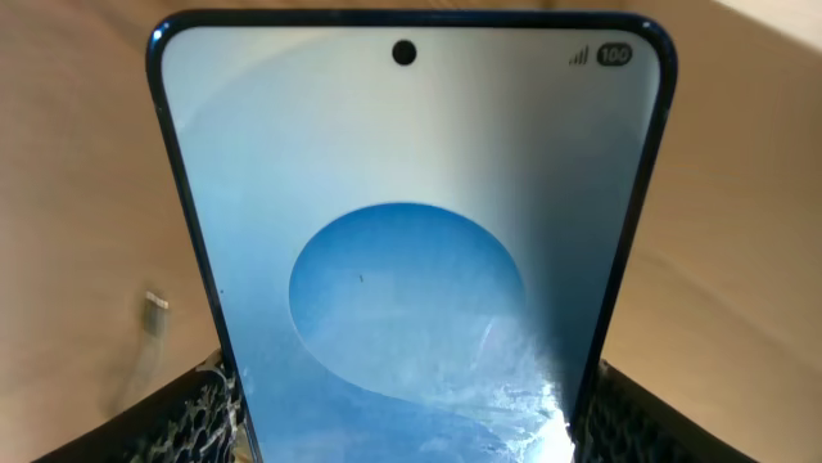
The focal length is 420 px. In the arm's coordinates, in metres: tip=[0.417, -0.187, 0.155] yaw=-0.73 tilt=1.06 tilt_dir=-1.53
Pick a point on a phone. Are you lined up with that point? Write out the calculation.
Phone: pixel (412, 148)
Where the gripper would land if it went straight down: (410, 380)
Gap right in the image ≈ 0.024 m
Gap up in the image ≈ 0.045 m
Image right, in the arm's axes = (cos(yaw), sin(yaw)) = (cos(-0.73), sin(-0.73)) = (0.745, -0.667)
Image up, in the arm's axes = (-sin(yaw), cos(yaw)) = (0.667, 0.745)
Move = gap right * image right + gap up * image up = 0.024 * (0.745, -0.667) + 0.045 * (0.667, 0.745) = (0.048, 0.018) m
New position = tip + move = (0.417, -0.187) + (0.048, 0.018) = (0.465, -0.169) m
Distance to move = sqrt(0.048^2 + 0.018^2) = 0.051 m
Lined up (within 0.02 m)? 0.051 >= 0.02, so no
